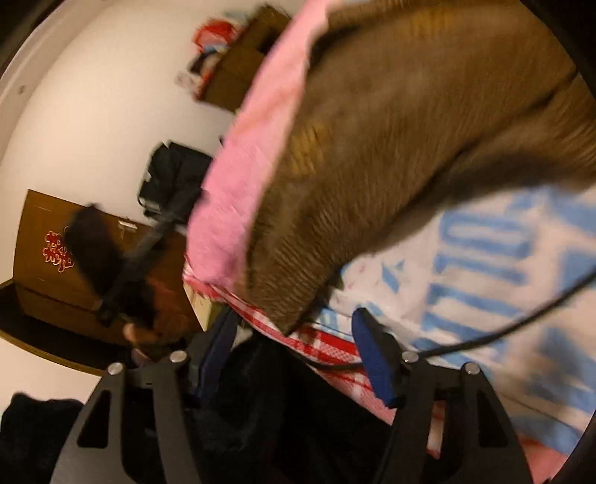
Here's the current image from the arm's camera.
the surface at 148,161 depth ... 4.7 ft
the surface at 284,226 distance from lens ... 0.5 ft
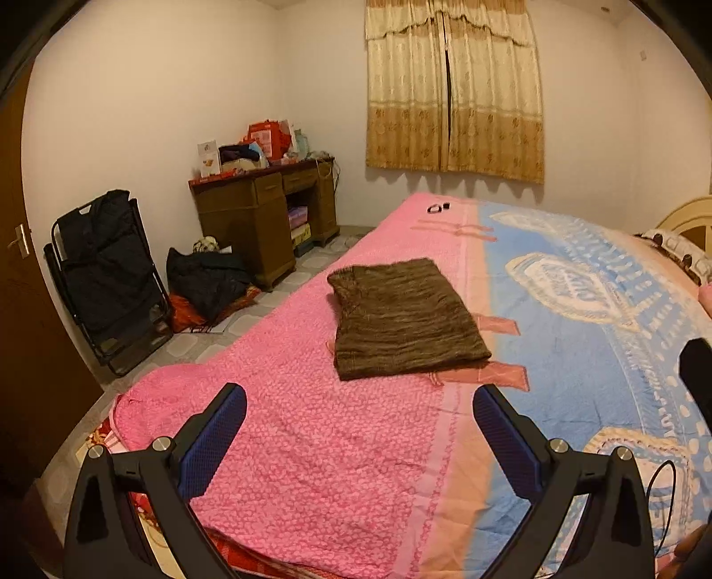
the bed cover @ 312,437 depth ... 0.8 ft
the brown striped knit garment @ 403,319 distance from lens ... 1.2 ft
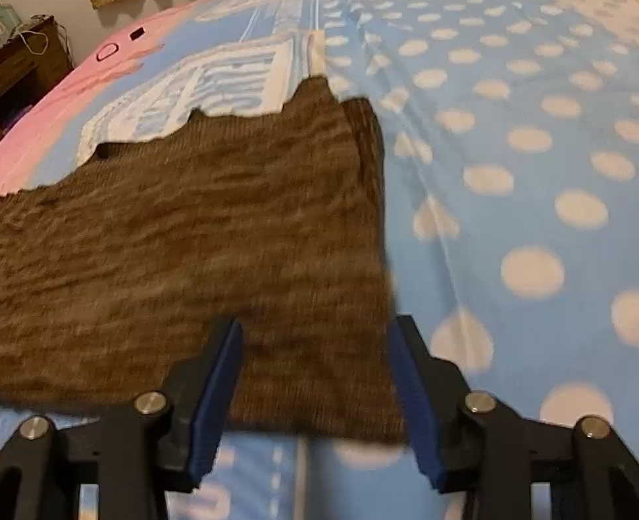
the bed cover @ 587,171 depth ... 0.7 ft
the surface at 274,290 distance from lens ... 0.6 ft
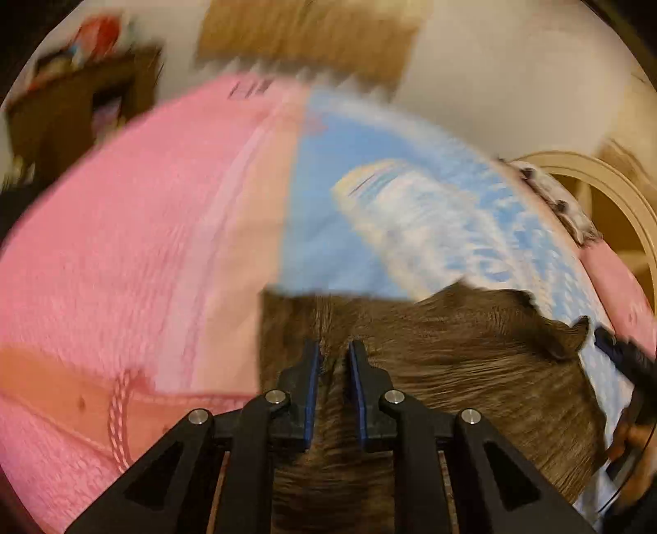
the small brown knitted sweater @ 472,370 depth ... 0.5 ft
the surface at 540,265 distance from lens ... 1.2 ft
